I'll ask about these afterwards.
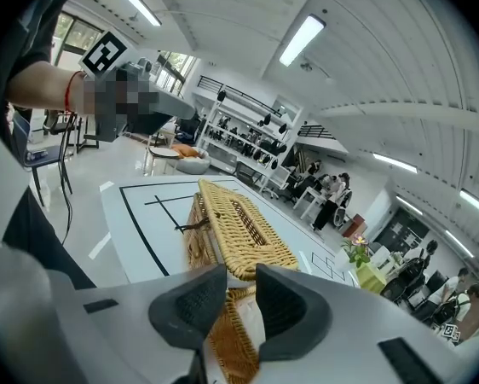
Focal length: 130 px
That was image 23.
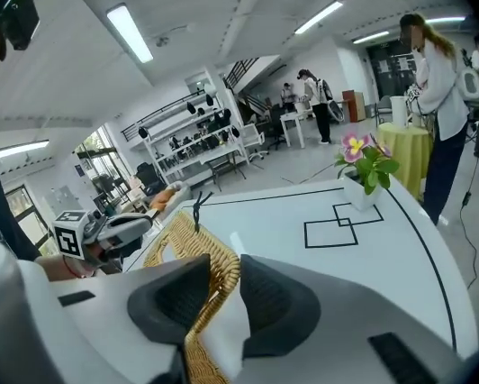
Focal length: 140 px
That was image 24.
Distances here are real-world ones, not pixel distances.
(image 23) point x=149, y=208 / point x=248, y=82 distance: 9.45 metres.
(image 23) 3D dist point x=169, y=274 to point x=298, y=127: 4.14 metres.
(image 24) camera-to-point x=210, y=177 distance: 3.51 metres.
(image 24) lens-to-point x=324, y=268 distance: 0.19 metres.
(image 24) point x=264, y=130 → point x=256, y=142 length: 0.90 metres.
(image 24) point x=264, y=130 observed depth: 3.70 metres.
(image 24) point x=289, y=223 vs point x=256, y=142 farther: Point x=256, y=142.
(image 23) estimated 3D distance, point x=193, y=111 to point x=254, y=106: 3.23 metres.
